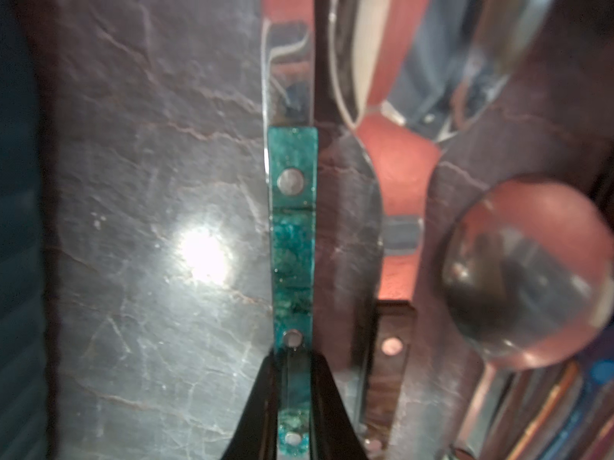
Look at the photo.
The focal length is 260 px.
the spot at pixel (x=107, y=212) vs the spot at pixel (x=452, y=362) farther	the spot at pixel (x=452, y=362)
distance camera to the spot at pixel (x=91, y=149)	6.8 centimeters
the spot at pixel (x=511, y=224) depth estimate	7.3 centimeters
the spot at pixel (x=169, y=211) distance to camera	7.6 centimeters
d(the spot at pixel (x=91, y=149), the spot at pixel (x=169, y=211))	2.5 centimeters
